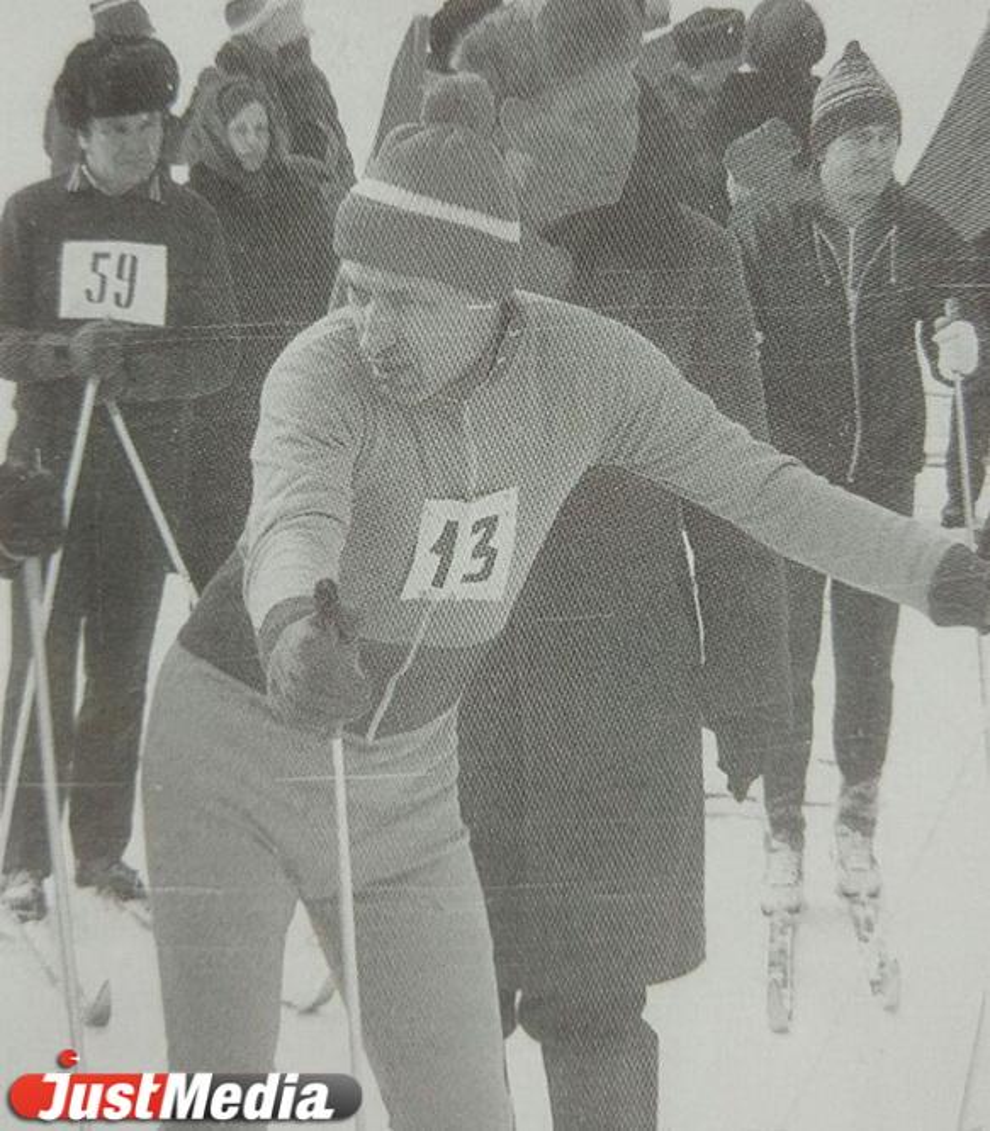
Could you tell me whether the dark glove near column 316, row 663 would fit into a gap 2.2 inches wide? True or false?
false
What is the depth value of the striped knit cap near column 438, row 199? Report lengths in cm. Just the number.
366.2
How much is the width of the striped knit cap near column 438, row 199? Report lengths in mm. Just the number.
253
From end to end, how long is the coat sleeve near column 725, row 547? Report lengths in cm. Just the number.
89.0
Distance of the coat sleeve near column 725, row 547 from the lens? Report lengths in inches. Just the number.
152.5
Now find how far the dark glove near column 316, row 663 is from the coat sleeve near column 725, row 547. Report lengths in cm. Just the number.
77.7
